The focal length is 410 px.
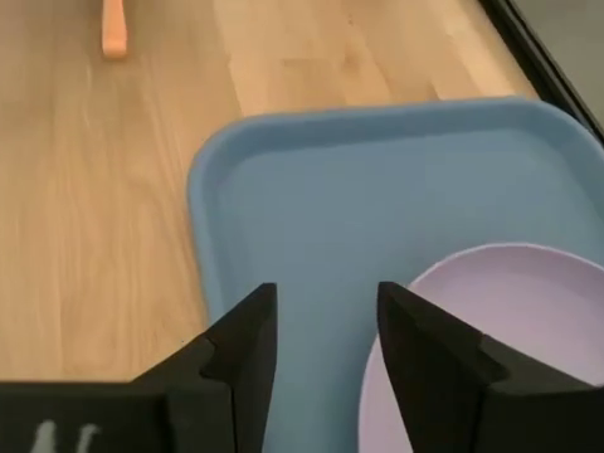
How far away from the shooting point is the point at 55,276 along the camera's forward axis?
236 millimetres

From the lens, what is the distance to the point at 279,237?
27.7 centimetres

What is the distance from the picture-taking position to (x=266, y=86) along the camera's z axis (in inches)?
13.30

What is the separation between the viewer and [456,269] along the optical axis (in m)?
0.26

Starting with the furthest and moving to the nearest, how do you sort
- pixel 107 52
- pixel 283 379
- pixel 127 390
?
pixel 107 52 → pixel 283 379 → pixel 127 390

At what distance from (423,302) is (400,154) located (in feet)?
0.85

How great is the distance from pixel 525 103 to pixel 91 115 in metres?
0.36

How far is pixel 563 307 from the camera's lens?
28.6cm

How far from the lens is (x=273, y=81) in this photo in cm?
34.3

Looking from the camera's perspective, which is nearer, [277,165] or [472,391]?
[472,391]

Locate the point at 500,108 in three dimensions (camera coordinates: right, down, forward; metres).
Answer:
(0.171, -0.102, 0.359)

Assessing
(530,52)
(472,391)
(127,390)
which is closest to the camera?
(127,390)

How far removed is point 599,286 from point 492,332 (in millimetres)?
83

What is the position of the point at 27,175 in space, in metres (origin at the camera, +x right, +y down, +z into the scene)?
(-0.182, -0.034, 0.261)

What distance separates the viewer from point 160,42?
0.34m

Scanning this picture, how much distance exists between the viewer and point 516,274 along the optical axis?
28.4cm

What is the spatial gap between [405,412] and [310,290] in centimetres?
17.8

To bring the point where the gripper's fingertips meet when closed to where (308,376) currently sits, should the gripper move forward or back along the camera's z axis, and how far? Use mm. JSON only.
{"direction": "forward", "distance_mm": 130}

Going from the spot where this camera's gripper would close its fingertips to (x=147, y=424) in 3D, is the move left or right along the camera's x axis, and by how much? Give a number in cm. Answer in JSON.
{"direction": "left", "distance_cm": 2.0}

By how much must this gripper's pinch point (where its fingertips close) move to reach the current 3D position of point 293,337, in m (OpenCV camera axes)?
(-0.011, 0.049, 0.138)

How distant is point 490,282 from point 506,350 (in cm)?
22.9

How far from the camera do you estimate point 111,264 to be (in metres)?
0.25

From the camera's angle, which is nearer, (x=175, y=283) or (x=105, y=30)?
(x=175, y=283)

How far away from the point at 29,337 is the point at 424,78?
36.7cm

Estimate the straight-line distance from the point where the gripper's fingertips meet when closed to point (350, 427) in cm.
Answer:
15.6

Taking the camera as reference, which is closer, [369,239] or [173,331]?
[173,331]

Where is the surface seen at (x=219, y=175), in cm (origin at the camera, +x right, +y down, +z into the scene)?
(-5.7, -3.5, 28.0)
